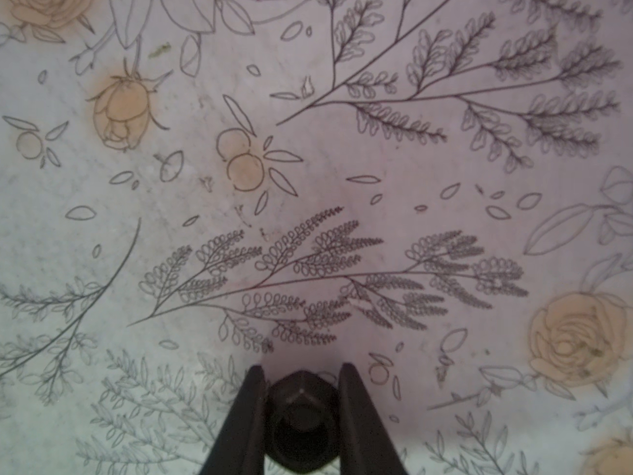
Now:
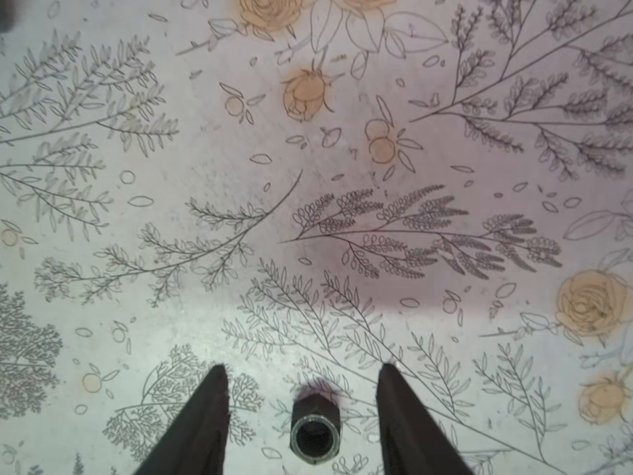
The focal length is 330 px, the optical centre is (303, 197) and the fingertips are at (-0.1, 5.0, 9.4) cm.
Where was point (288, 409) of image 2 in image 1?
out of view
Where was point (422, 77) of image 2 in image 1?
[284, 57]
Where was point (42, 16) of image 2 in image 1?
out of view
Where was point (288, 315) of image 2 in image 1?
[161, 421]
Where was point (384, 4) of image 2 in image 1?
out of view
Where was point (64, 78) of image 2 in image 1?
out of view
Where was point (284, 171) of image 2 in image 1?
[116, 224]
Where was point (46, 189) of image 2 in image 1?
out of view
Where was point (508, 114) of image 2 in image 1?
[416, 89]
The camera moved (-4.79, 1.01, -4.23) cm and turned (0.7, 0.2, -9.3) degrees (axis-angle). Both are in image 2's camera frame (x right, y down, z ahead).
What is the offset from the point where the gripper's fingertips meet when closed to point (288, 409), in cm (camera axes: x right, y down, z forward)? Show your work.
Same point in image 1: out of view, so can't triangulate
Estimated depth ~ 14.7 cm
Right of the camera ~ -0.7 cm
Down from the camera ~ 8.9 cm
From the fingertips = (right, down, depth) - fingertips = (-0.7, 8.9, 14.7) - (-0.1, 5.0, 9.4) = (-0.6, 3.9, 5.3) cm
If I closed now, would that point be between the fingertips? no
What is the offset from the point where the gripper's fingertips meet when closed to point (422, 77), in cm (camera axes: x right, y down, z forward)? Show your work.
Same point in image 1: (284, 57)
Lens distortion: small
With the camera's turn undone = (284, 57) rotated by (-0.7, -0.2, 9.3) degrees = (305, 60)
Parallax in x = 305 - 422 = -117 px
Pixels from centre = 305 - 303 = 2 px
Depth = (focal length * move right - pixels from centre * move ahead) / parallax = (330 * (-4.79) - 2 * (-4.23)) / (-117) = (-1580.7 - (-8.46)) / (-117) = -1572.24 / (-117) = 13.4 cm
Right of the camera ~ 4.8 cm
Down from the camera ~ -4.5 cm
From the fingertips = (right, down, depth) - fingertips = (4.8, -4.5, 13.4) - (-0.1, 5.0, 9.4) = (4.9, -9.5, 4.0) cm
If I closed now, would that point be between the fingertips? no
